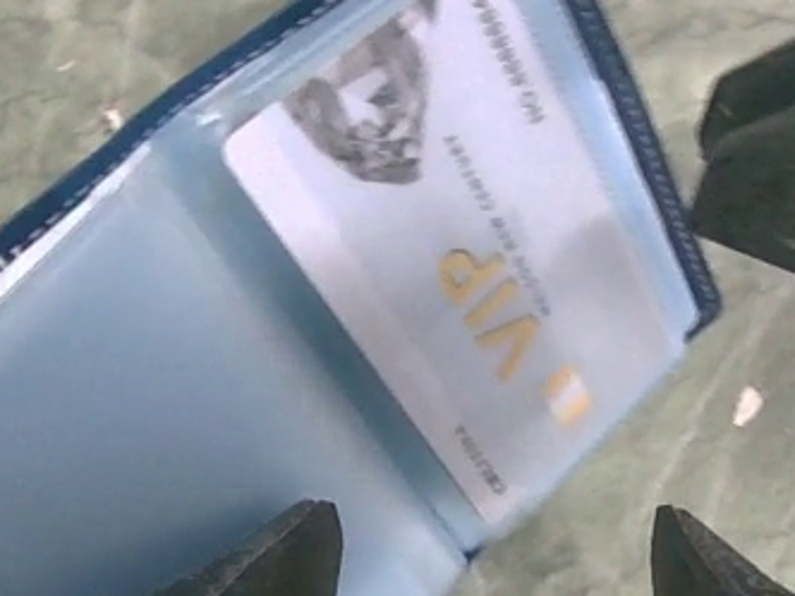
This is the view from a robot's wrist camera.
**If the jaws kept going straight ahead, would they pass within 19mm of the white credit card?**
no

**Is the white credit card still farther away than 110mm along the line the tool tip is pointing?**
no

